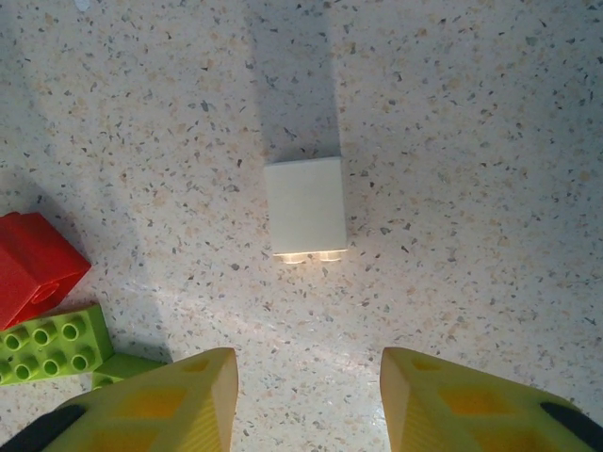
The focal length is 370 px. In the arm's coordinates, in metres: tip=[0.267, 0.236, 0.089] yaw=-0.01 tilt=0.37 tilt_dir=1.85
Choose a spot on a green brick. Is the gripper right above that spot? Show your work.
Green brick: pixel (66, 344)
Where the gripper would land: (326, 286)
Offset right in the picture ≈ -0.129 m
Offset up in the picture ≈ -0.029 m
Picture right, in the arm's axes = (cos(yaw), sin(yaw)) = (cos(-0.01), sin(-0.01)) = (1.000, -0.010)
Picture up, in the arm's axes = (-sin(yaw), cos(yaw)) = (0.010, 1.000)
Move = offset right × picture right + offset up × picture up = -0.129 × (1.000, -0.010) + (-0.029) × (0.010, 1.000) = (-0.129, -0.028) m
Goal = tip + move = (0.267, 0.236) + (-0.129, -0.028) = (0.138, 0.208) m
Length of the move = √((-0.129)² + (-0.028)²) = 0.132 m
Lined up (within 0.02 m)? 0.132 ≥ 0.02, so no
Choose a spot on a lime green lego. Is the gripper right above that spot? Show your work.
Lime green lego: pixel (122, 366)
Where the gripper would land: (326, 286)
Offset right in the picture ≈ -0.099 m
Offset up in the picture ≈ -0.039 m
Picture right, in the arm's axes = (cos(yaw), sin(yaw)) = (cos(-0.01), sin(-0.01)) = (1.000, -0.010)
Picture up, in the arm's axes = (-sin(yaw), cos(yaw)) = (0.010, 1.000)
Move = offset right × picture right + offset up × picture up = -0.099 × (1.000, -0.010) + (-0.039) × (0.010, 1.000) = (-0.099, -0.038) m
Goal = tip + move = (0.267, 0.236) + (-0.099, -0.038) = (0.168, 0.198) m
Length of the move = √((-0.099)² + (-0.038)²) = 0.106 m
Lined up (within 0.02 m)? 0.106 ≥ 0.02, so no
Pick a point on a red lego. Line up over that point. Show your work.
Red lego: pixel (42, 267)
Where the gripper would land: (326, 286)
Offset right in the picture ≈ -0.122 m
Offset up in the picture ≈ 0.013 m
Picture right, in the arm's axes = (cos(yaw), sin(yaw)) = (cos(-0.01), sin(-0.01)) = (1.000, -0.010)
Picture up, in the arm's axes = (-sin(yaw), cos(yaw)) = (0.010, 1.000)
Move = offset right × picture right + offset up × picture up = -0.122 × (1.000, -0.010) + 0.013 × (0.010, 1.000) = (-0.122, 0.014) m
Goal = tip + move = (0.267, 0.236) + (-0.122, 0.014) = (0.145, 0.250) m
Length of the move = √((-0.122)² + 0.014²) = 0.123 m
Lined up already (within 0.02 m)? 0.123 ≥ 0.02, so no
